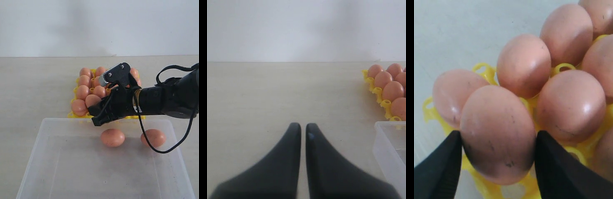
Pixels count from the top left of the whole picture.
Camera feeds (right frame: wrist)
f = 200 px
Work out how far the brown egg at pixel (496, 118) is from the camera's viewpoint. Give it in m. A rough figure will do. 0.10 m.
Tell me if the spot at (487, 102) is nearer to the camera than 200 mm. Yes.
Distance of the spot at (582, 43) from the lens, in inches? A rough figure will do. 7 in.
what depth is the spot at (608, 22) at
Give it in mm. 180 mm.
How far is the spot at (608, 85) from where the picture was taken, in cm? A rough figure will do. 14 cm.
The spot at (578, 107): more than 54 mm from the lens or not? Yes.
